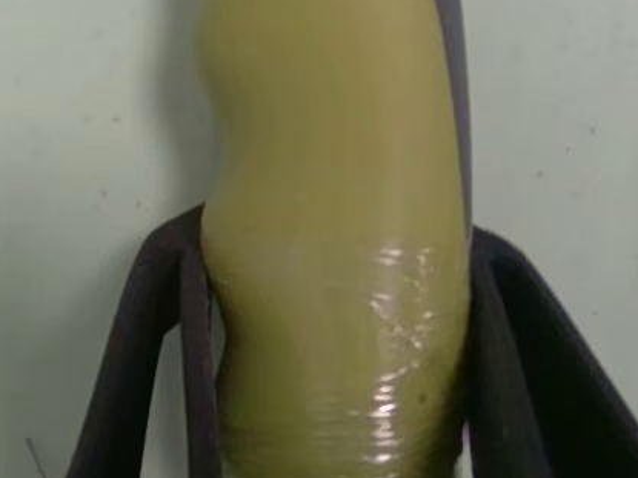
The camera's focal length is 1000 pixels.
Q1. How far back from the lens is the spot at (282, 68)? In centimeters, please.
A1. 9.4

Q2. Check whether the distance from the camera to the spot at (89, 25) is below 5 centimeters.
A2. No

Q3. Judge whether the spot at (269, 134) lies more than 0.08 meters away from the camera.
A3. Yes

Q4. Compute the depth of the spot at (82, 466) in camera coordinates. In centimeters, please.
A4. 8.2

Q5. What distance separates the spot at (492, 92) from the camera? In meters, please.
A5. 0.126

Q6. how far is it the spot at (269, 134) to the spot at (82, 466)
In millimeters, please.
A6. 36

